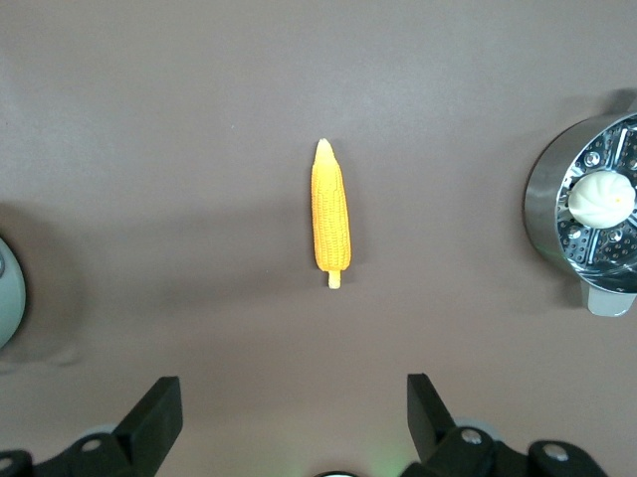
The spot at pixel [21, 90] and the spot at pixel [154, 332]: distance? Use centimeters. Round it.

Around 38 cm.

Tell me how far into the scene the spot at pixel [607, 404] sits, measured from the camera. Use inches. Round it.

Depth: 25 in.

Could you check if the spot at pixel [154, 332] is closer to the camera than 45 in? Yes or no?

yes

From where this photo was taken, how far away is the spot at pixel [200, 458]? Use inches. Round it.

That's 26 in.

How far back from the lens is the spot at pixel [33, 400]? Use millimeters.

Around 632 mm.

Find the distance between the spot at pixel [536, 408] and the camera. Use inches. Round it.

Roughly 25 in.

